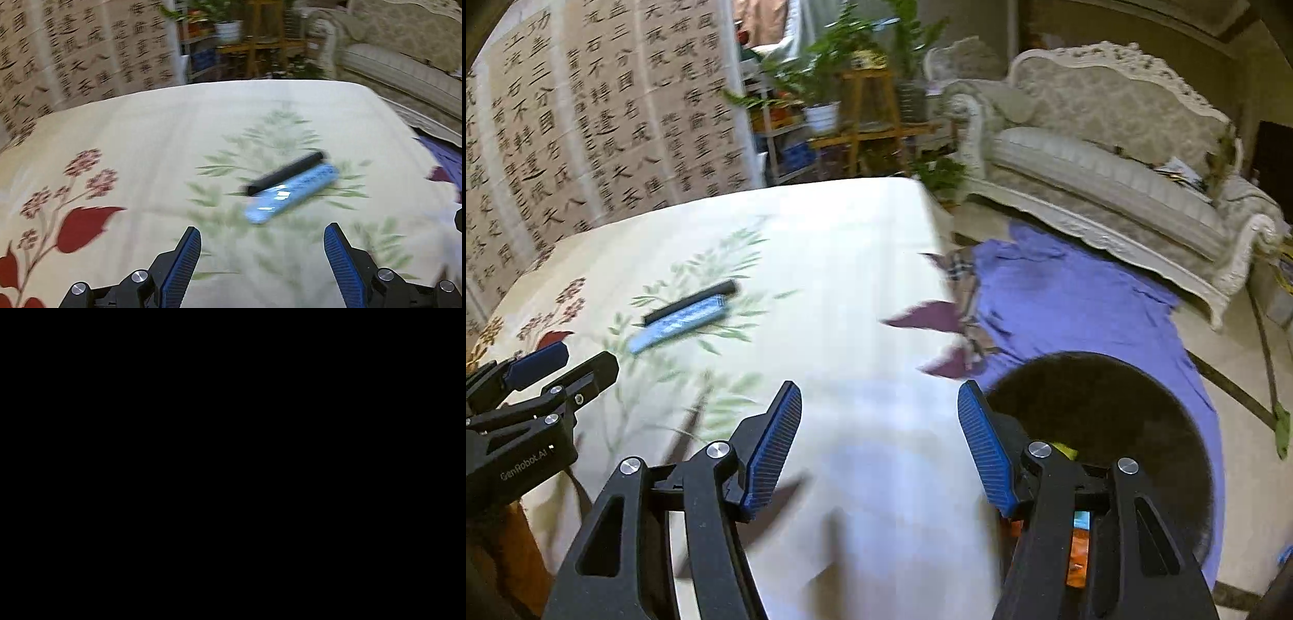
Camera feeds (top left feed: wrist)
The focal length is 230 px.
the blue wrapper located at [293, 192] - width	20mm.
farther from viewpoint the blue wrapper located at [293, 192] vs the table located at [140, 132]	The table.
